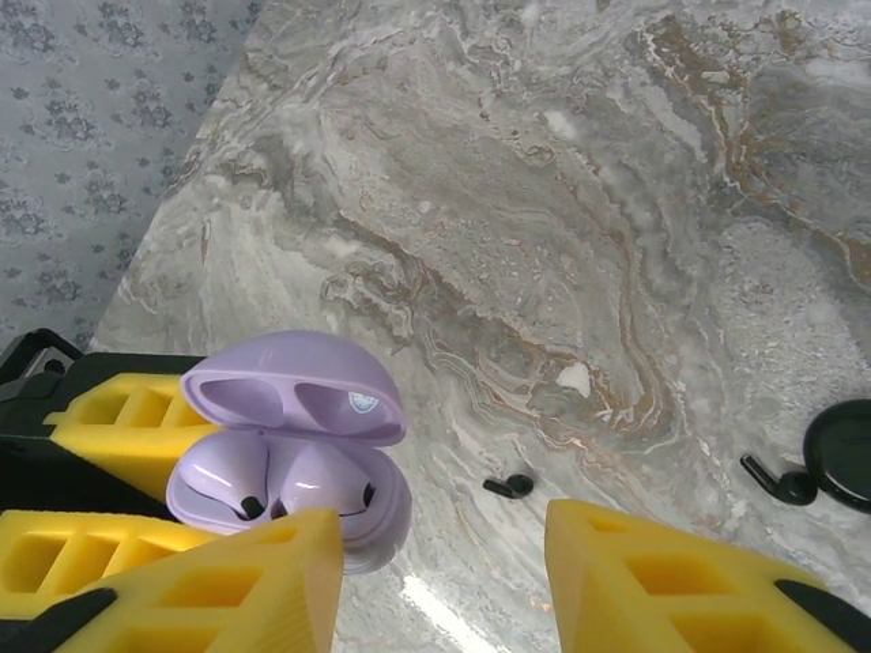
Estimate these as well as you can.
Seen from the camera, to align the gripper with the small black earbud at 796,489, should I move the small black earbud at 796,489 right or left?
left
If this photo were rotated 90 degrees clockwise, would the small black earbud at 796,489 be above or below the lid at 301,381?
below
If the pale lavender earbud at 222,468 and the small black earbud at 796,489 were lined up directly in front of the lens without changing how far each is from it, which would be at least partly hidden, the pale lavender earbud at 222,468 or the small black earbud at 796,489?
the small black earbud
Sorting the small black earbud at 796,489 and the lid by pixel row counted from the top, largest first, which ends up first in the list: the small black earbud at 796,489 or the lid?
the small black earbud
